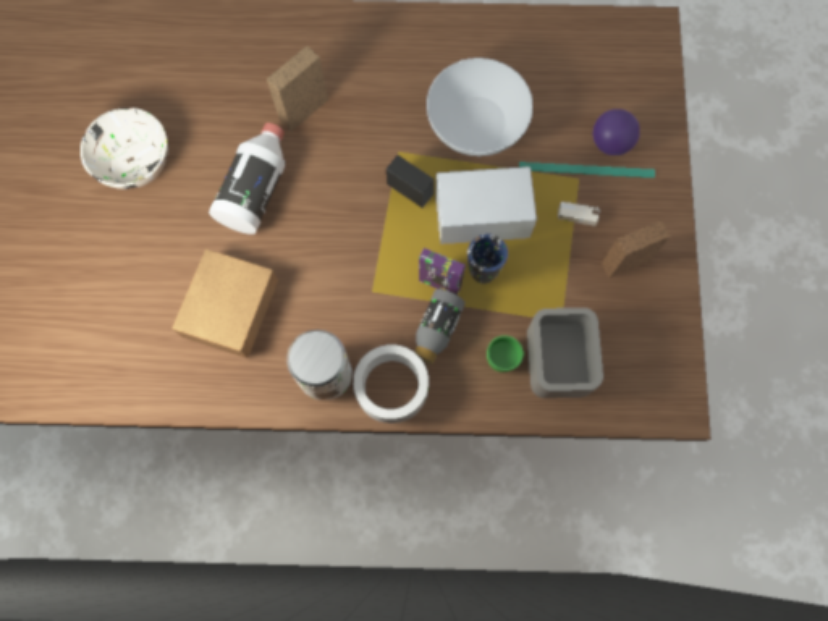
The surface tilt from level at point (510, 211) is 0°.
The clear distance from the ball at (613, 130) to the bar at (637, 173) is 17 mm.
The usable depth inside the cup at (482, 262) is 73 mm.
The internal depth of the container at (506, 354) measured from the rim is 23 mm.
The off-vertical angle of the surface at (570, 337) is 90°.
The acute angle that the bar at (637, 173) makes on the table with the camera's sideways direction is 4°.
